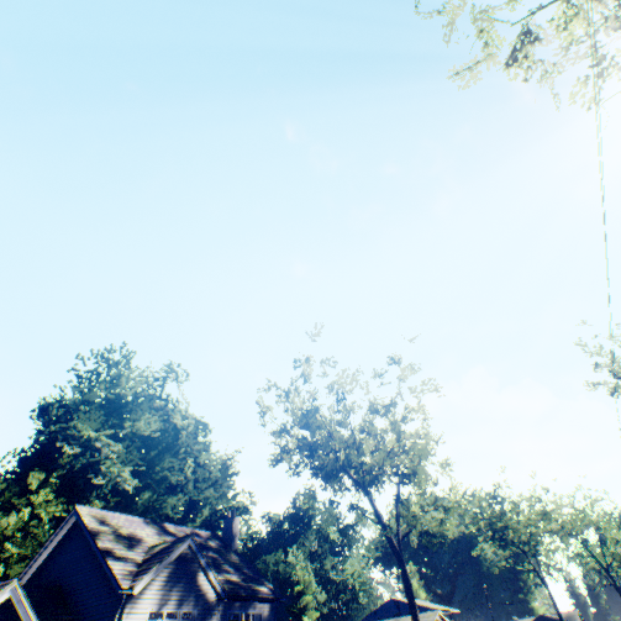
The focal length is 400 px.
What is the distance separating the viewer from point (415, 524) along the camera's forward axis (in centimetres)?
2979

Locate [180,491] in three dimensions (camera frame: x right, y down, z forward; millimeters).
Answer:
(-17675, 25043, 58430)

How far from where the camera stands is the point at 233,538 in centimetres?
2899

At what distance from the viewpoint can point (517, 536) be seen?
6064 centimetres

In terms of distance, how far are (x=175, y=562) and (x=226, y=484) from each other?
41.3 metres

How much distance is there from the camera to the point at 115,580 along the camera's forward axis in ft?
60.8

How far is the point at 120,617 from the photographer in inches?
704

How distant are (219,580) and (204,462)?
40325mm

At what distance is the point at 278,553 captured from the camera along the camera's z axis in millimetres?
70563

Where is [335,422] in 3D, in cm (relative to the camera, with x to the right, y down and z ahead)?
(222, 903, 3286)

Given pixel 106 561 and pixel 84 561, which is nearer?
pixel 106 561

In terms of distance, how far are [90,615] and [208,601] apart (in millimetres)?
5217

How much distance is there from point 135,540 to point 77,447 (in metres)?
24.2

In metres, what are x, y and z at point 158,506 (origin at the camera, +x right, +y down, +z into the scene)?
(-18.65, 24.33, 52.80)

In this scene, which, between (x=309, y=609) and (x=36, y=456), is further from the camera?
(x=309, y=609)

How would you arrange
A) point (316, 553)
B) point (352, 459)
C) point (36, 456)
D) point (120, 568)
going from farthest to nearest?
1. point (316, 553)
2. point (36, 456)
3. point (352, 459)
4. point (120, 568)

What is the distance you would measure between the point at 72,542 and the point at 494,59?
93.8ft

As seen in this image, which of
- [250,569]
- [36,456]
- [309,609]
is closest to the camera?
[250,569]

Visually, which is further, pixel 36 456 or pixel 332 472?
pixel 36 456

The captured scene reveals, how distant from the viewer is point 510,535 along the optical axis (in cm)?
6269

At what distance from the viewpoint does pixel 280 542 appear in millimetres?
76641

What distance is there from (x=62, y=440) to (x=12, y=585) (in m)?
32.5

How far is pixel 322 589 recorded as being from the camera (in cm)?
7415
